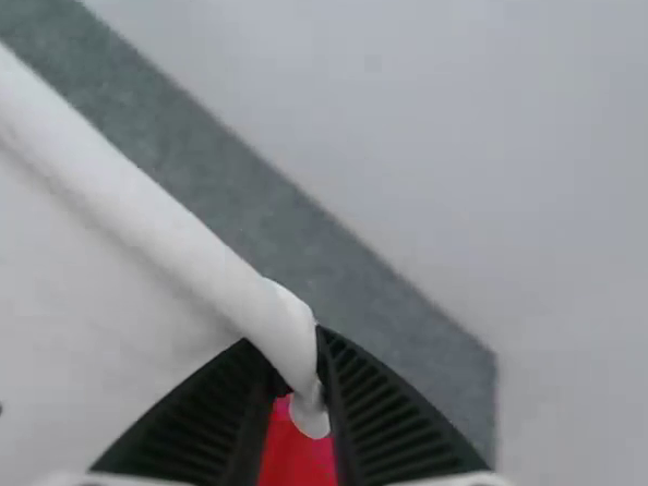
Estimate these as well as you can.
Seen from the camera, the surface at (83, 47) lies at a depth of 518 mm.
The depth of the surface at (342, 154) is 577 mm.
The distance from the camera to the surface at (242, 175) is 579 mm.
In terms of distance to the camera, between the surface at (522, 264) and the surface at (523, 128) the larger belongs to the surface at (522, 264).
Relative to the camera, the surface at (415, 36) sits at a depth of 466 mm.
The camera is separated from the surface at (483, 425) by 652 mm.
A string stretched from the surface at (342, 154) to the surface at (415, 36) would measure 158 mm.
